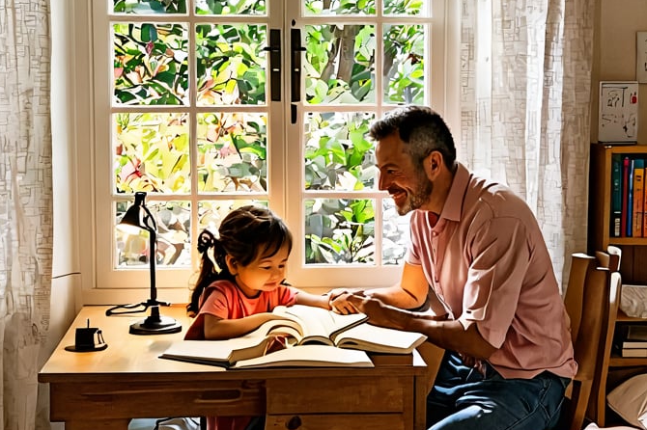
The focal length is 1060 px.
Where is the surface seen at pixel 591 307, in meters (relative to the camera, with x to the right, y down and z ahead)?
(0.69, 0.24, 2.71)

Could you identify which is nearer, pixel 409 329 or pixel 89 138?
pixel 409 329

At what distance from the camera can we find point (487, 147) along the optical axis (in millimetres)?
3225

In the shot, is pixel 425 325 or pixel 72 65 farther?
pixel 72 65

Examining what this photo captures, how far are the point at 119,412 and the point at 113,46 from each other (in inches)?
54.5

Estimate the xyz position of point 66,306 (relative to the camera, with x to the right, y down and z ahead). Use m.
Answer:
(-0.79, 0.28, 3.26)

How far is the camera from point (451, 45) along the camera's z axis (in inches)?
133

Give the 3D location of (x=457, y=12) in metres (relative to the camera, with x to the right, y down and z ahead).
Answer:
(0.42, -0.64, 3.35)

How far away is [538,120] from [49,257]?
1.49 meters

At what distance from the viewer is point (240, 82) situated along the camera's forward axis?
338cm

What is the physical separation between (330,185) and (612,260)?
0.98 meters

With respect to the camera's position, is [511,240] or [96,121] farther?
[96,121]

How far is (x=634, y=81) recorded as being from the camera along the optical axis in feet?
11.1

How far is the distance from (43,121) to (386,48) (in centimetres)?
109

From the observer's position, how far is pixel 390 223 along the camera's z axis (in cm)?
344

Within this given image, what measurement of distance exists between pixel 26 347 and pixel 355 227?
1083mm

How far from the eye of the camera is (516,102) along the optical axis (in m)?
3.20

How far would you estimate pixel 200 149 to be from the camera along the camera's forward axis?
11.1 ft

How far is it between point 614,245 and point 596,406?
0.50 m

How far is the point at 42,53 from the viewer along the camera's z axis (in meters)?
3.03

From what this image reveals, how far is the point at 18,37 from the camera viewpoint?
9.92ft
